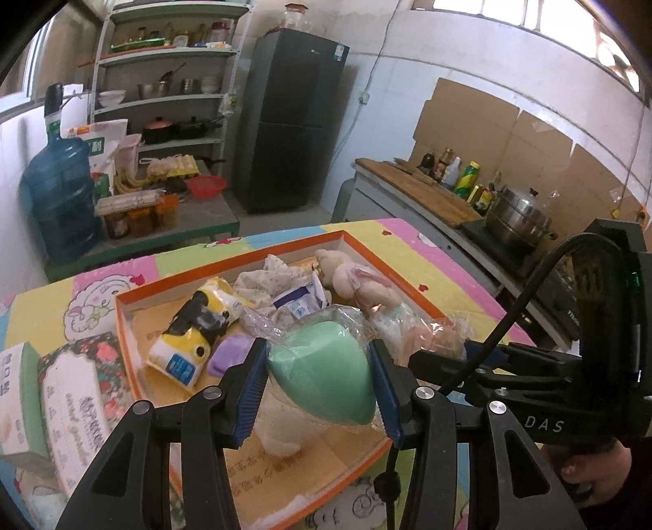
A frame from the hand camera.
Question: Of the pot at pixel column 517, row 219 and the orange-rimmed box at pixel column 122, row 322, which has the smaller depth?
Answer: The orange-rimmed box.

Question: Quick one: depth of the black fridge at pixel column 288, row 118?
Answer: 154.6 centimetres.

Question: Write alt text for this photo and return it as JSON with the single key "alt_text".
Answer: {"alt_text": "A black two-jawed gripper reaches over an orange-rimmed box of assorted items on a colourful tablecloth, with kitchen shelves, a dark fridge and a counter behind."}

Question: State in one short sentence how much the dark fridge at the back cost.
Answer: I can't tell the fridge's price from this photo.

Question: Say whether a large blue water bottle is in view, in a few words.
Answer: Yes, on the left.

